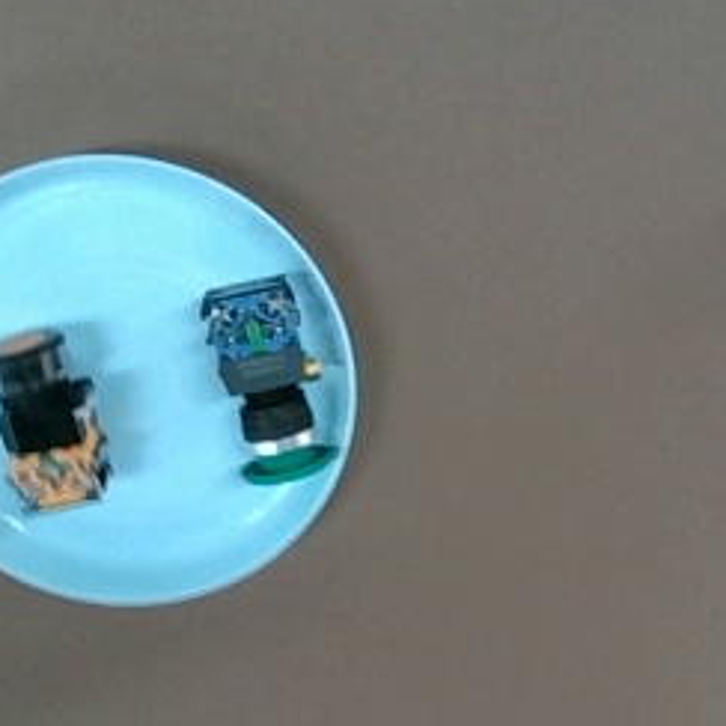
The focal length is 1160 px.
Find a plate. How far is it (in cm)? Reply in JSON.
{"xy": [99, 248], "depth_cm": 45.1}
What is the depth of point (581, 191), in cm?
46.6
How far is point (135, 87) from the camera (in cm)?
43.5
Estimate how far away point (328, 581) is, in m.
0.512
